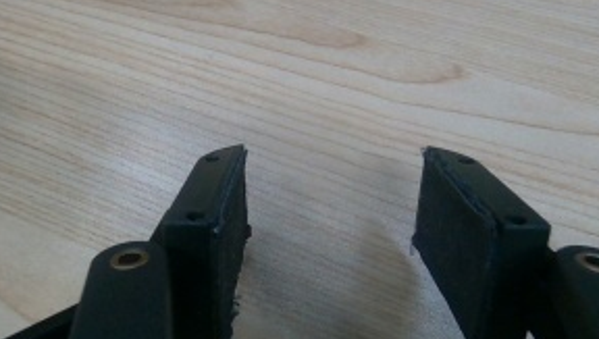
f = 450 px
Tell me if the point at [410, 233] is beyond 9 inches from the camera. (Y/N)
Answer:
N
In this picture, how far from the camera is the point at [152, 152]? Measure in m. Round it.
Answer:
0.12 meters
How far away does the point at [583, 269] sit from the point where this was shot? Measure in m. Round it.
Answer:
0.07 meters
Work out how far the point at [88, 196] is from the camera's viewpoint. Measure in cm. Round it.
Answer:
12 centimeters
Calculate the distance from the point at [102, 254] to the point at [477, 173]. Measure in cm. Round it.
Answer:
7 centimeters
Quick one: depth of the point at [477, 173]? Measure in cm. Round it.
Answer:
9 centimeters
